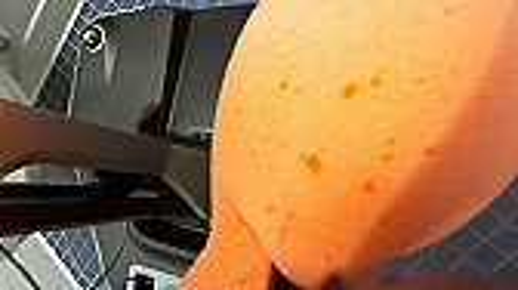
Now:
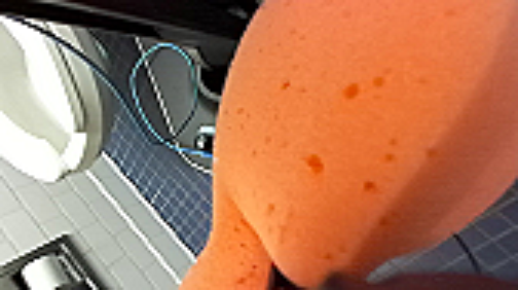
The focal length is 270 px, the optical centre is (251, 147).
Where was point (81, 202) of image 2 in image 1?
out of view
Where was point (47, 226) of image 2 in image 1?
out of view
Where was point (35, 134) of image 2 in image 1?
out of view
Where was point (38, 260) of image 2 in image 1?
out of view
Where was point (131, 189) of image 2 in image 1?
out of view
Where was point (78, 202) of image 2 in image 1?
out of view
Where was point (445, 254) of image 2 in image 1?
out of view
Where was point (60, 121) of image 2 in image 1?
out of view
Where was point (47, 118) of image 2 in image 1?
out of view
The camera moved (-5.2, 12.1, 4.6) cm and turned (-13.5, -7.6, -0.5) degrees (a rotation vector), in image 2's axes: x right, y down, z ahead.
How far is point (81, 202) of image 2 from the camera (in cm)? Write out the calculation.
In image 1: out of view, so can't triangulate
Depth ≈ 96.2 cm
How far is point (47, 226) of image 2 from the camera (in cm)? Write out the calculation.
In image 1: out of view, so can't triangulate
Depth ≈ 86.4 cm
